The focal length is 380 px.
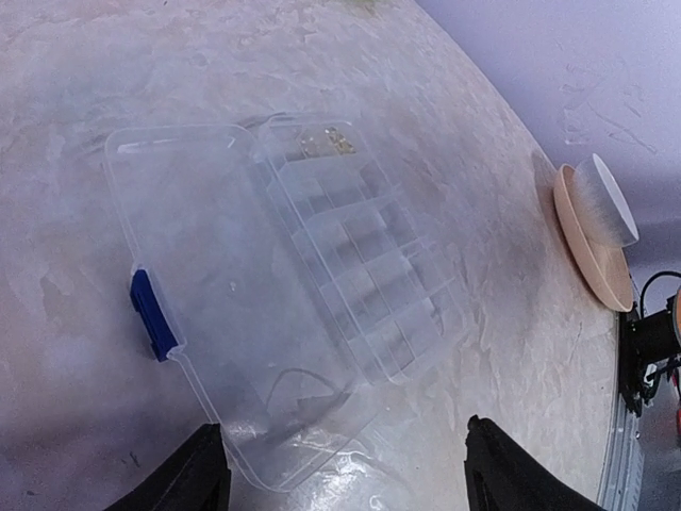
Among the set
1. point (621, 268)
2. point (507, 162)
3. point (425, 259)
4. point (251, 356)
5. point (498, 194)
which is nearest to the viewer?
point (251, 356)

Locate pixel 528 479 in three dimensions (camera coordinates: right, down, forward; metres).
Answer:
(0.038, 0.045, 0.060)

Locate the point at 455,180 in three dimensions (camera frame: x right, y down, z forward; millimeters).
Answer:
(84, -56, 265)

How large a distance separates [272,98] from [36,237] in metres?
0.138

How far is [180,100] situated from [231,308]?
10.1cm

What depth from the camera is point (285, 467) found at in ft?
0.383

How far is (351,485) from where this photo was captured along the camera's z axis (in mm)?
127

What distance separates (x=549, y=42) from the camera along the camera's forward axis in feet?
1.448

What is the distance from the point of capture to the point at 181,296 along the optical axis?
0.402ft

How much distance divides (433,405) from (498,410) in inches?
2.20

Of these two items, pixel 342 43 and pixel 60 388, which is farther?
pixel 342 43

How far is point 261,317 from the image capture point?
0.137m

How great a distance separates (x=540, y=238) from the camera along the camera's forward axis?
1.046 ft

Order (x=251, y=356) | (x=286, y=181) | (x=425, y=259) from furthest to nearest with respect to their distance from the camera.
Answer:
(x=425, y=259) > (x=286, y=181) > (x=251, y=356)

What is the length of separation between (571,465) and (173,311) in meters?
0.286

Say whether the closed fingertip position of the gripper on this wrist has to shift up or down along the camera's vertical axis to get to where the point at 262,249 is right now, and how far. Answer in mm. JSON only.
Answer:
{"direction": "up", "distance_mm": 53}

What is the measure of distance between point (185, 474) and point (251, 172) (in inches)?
4.97

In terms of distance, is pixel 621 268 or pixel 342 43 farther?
pixel 621 268

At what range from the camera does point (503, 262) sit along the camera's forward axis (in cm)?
25.7

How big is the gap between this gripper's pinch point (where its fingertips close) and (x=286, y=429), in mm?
37

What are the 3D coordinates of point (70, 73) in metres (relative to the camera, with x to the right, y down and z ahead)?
(-0.122, -0.082, 0.125)

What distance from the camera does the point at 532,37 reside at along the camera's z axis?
45.2cm

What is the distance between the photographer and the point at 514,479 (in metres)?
0.063

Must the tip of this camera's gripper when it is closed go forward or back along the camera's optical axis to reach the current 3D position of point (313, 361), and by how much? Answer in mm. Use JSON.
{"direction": "forward", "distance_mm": 47}

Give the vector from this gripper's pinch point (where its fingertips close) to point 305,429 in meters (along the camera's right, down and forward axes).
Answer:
(-0.014, 0.013, 0.033)

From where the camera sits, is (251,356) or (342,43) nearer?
(251,356)
